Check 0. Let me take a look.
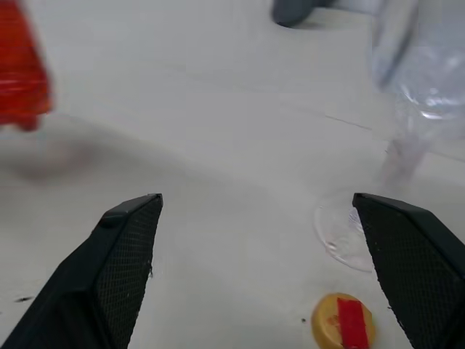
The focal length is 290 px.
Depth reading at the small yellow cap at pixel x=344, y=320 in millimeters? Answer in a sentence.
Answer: In this image, the depth of the small yellow cap at pixel x=344, y=320 is roughly 158mm.
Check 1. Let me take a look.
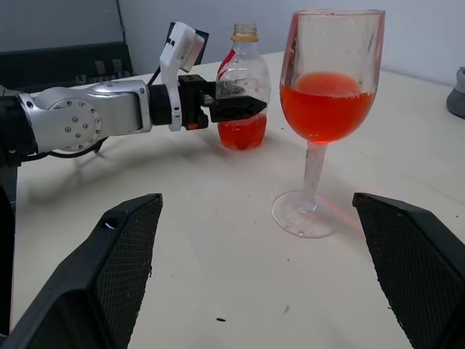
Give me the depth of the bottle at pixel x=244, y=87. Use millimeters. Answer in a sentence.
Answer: The z-distance from the camera to the bottle at pixel x=244, y=87 is 345mm.
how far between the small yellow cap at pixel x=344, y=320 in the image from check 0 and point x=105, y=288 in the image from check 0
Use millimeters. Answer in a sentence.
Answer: The estimated distance from point x=105, y=288 in the image from check 0 to the small yellow cap at pixel x=344, y=320 in the image from check 0 is 145mm.
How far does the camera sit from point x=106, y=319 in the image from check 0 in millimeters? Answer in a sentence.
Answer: Along the camera's viewing axis, point x=106, y=319 in the image from check 0 is 61mm out.
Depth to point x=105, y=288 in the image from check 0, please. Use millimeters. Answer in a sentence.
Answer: The camera is separated from point x=105, y=288 in the image from check 0 by 61mm.
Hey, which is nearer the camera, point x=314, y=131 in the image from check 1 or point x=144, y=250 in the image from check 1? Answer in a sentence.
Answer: Out of point x=314, y=131 in the image from check 1 and point x=144, y=250 in the image from check 1, closest to the camera is point x=144, y=250 in the image from check 1.
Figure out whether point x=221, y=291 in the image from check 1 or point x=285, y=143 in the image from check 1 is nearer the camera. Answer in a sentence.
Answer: From the camera's viewpoint, the closer of point x=285, y=143 in the image from check 1 and point x=221, y=291 in the image from check 1 is point x=221, y=291 in the image from check 1.
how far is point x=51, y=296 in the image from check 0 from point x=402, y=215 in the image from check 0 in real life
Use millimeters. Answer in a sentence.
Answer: A string stretched from point x=402, y=215 in the image from check 0 to point x=51, y=296 in the image from check 0 would measure 84mm.
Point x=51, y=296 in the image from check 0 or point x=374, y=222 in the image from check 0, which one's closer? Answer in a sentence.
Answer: Of point x=374, y=222 in the image from check 0 and point x=51, y=296 in the image from check 0, the lower depth value goes to point x=51, y=296 in the image from check 0.
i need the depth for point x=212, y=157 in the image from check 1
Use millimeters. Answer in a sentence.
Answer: Looking through the camera, point x=212, y=157 in the image from check 1 is about 388mm away.
